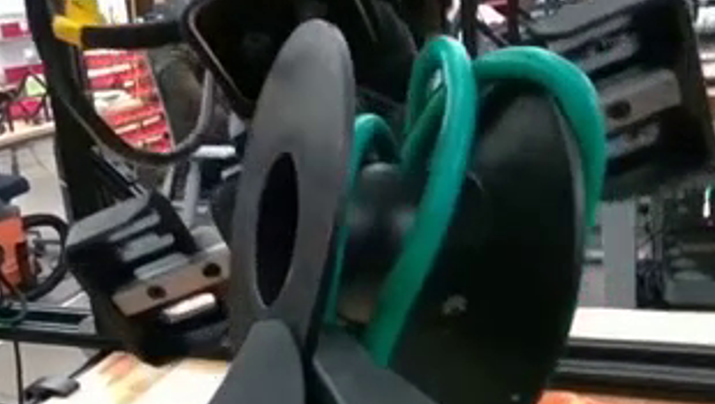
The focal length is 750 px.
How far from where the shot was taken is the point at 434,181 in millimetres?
118

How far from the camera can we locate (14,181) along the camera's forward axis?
3.765m

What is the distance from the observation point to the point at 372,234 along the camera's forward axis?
12.5 centimetres

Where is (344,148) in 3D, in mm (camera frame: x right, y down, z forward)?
(-2, -7, 106)

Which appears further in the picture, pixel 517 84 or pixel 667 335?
pixel 667 335

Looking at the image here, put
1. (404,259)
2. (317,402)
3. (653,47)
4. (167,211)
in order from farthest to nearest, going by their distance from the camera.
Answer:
1. (167,211)
2. (653,47)
3. (404,259)
4. (317,402)

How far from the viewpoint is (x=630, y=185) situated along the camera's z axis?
0.230m

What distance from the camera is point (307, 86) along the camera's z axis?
121mm

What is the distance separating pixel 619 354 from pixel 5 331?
27.70 inches

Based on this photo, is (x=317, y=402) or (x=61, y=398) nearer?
(x=317, y=402)

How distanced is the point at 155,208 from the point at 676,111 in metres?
0.148

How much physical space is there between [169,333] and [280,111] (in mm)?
141

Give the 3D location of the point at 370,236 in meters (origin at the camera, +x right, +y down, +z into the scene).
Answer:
(0.002, 0.006, 0.125)

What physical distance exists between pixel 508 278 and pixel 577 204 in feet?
0.055

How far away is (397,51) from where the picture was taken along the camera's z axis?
0.228 meters

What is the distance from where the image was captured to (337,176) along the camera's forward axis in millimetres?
105

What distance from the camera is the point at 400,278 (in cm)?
11.8

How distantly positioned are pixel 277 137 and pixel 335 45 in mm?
18

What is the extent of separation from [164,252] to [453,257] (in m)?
0.126

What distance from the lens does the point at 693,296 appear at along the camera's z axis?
8.772 ft

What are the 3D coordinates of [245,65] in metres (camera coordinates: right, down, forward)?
(-0.033, -0.039, 0.216)

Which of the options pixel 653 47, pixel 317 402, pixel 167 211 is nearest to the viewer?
pixel 317 402

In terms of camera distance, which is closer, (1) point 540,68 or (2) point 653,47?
(1) point 540,68
